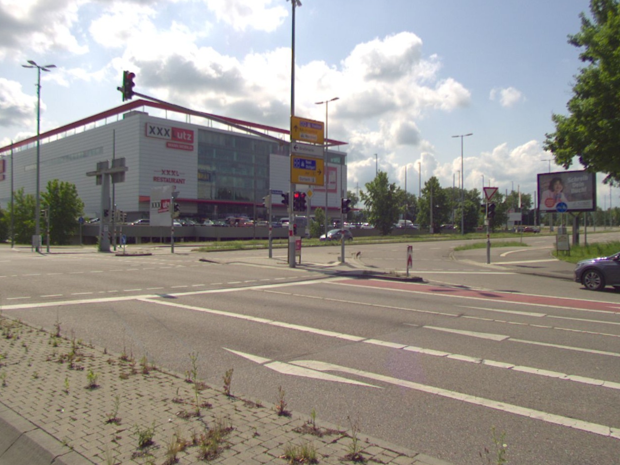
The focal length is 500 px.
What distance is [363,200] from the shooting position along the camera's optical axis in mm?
79911

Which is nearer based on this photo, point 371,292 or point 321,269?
point 371,292

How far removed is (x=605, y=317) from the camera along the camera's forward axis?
9.89m

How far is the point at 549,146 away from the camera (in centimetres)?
2491

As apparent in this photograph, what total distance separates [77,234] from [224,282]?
178 feet

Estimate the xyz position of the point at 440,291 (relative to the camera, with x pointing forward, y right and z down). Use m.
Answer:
(13.91, 3.61, 1.59)

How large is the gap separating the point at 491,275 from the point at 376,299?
9677 mm

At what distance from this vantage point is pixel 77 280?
1462 cm

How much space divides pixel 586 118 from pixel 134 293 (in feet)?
62.7

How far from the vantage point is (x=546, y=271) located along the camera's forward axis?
20879 millimetres

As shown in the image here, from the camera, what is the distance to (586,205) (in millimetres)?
34228

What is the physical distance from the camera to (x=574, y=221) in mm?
34632

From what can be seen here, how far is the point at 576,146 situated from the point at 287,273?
14.5m

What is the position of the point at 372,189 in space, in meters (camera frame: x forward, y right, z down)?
(78.60, 9.89, -6.69)

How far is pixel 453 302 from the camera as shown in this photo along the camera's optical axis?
11.7m

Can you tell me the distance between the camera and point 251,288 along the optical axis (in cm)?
1359

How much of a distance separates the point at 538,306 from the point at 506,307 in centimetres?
89

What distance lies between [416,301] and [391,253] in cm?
2125

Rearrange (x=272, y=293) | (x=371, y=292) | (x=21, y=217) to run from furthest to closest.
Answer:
(x=21, y=217) → (x=371, y=292) → (x=272, y=293)

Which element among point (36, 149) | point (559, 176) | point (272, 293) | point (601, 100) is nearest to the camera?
point (272, 293)

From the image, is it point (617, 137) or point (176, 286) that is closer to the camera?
point (176, 286)

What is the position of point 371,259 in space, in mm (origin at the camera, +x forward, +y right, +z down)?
(27454, 3383, 1451)

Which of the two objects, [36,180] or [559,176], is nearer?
[559,176]
